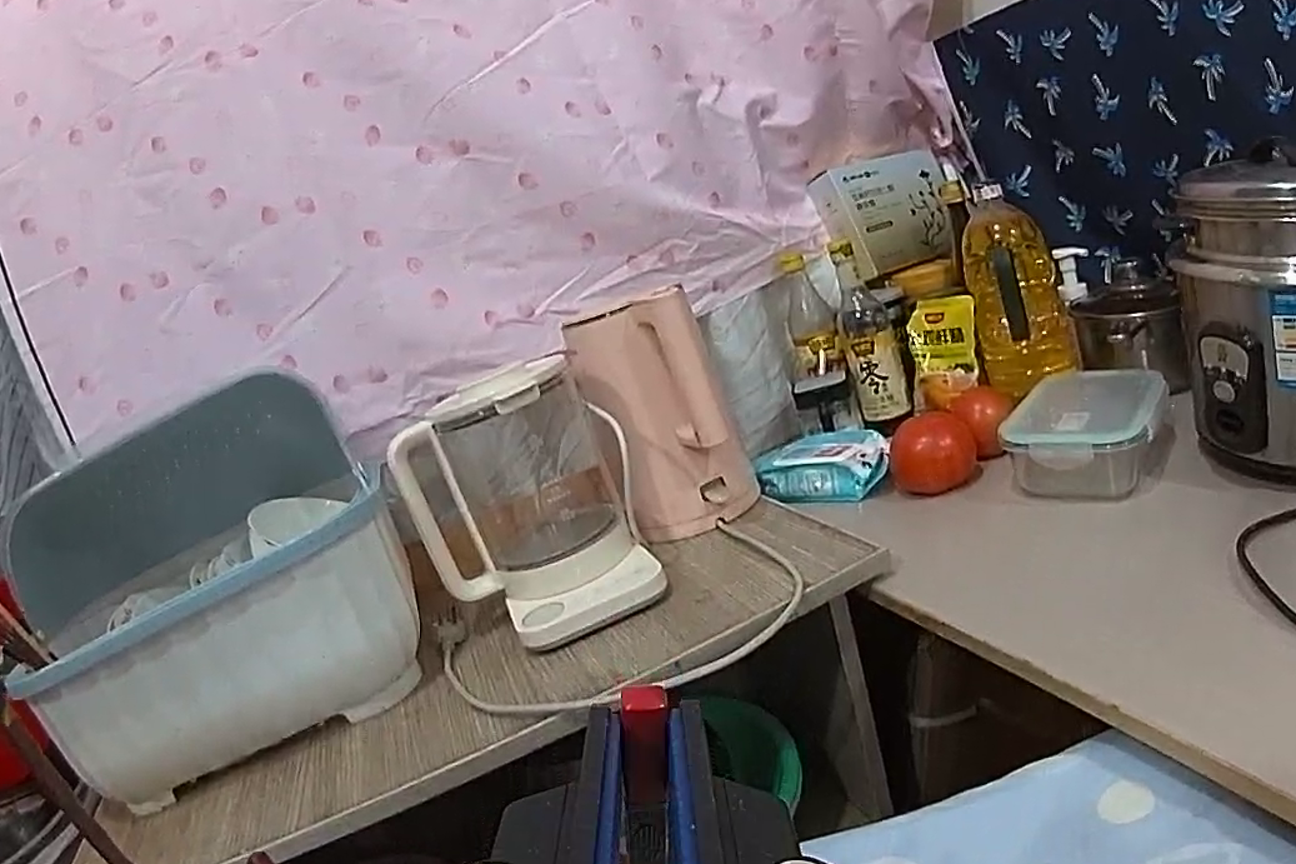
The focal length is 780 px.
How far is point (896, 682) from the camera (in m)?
0.818
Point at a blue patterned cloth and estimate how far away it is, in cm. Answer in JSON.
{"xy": [1207, 36], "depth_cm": 54.1}
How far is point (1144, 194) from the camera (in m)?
0.777
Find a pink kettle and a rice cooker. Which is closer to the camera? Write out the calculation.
Pink kettle: at (639, 358), depth ≈ 71.7 cm
Rice cooker: at (1284, 308), depth ≈ 42.4 cm
Compare the depths: 42.4 < 71.7
Answer: rice cooker
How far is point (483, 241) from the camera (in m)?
0.820
